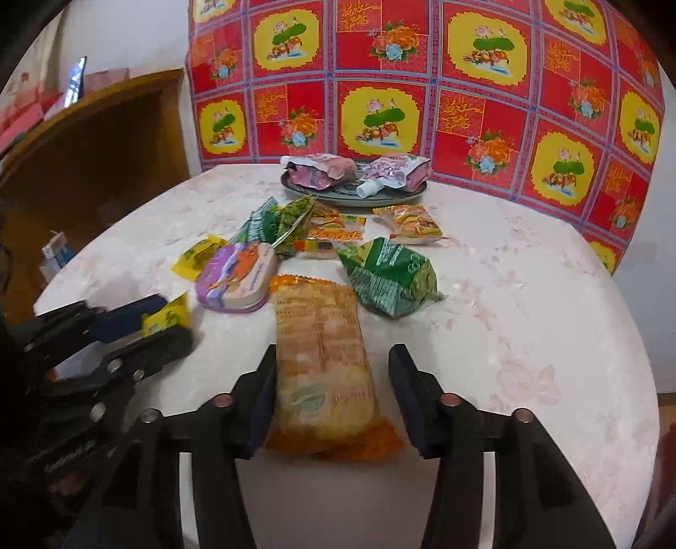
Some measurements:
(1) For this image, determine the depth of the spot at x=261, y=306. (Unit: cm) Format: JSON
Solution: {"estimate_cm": 15.2}
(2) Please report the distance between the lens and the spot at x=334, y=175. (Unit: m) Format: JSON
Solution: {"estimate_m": 0.271}
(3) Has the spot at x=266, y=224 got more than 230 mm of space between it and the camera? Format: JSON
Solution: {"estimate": false}
